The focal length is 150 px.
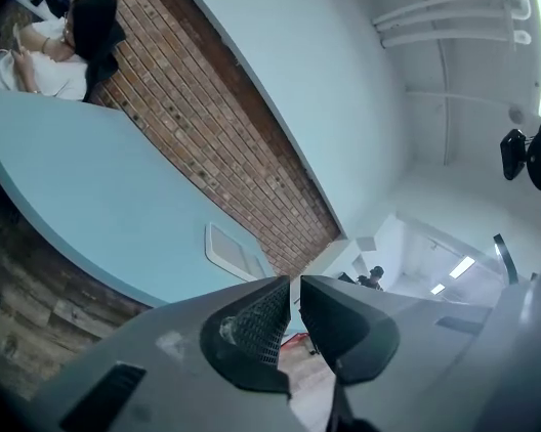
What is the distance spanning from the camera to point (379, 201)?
1.667 m

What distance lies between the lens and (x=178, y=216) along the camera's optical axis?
51.4 centimetres

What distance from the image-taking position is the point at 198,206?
0.744m

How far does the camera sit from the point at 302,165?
45.74 inches

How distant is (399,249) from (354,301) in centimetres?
446.1

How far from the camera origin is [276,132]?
96.1 cm

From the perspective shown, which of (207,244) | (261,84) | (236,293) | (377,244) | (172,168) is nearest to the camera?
(236,293)

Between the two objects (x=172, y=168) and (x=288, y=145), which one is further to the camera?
(x=288, y=145)

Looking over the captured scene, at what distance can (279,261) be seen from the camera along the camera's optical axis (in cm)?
155.4

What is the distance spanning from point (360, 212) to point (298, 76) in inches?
57.72

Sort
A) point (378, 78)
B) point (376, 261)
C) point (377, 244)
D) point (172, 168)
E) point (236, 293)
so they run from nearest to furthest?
1. point (236, 293)
2. point (172, 168)
3. point (378, 78)
4. point (377, 244)
5. point (376, 261)

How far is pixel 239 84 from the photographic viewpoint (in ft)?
2.401

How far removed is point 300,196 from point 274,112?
704 mm

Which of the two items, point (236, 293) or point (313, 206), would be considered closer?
point (236, 293)

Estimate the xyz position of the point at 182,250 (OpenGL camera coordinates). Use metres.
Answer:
(-0.244, -0.097, -0.409)

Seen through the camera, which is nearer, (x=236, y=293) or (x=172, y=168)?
(x=236, y=293)

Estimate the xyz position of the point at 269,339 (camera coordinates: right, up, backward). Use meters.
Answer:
(-0.002, -0.079, -0.087)

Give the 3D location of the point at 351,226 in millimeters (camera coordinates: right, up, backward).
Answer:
(920, -136, -1615)

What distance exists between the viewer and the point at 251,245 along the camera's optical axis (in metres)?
1.008

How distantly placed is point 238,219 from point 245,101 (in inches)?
31.53

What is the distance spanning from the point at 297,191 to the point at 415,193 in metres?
1.630

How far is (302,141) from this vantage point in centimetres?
92.2

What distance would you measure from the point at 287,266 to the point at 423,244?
3571 millimetres
